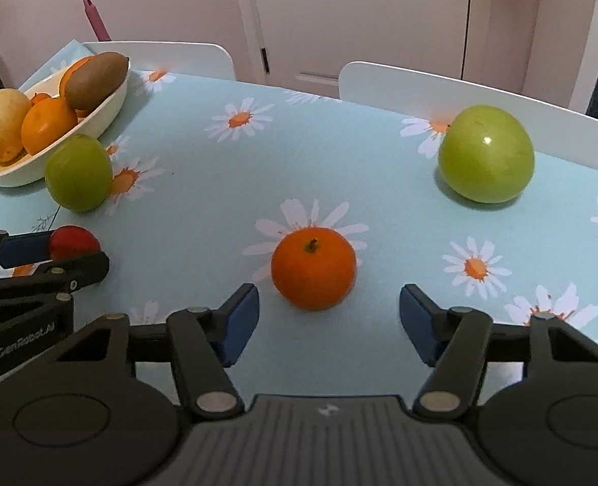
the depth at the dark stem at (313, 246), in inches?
6.6
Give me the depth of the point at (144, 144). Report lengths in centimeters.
28.7
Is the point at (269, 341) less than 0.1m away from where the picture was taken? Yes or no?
no
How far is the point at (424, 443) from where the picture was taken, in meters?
0.049
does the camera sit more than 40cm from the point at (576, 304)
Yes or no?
no
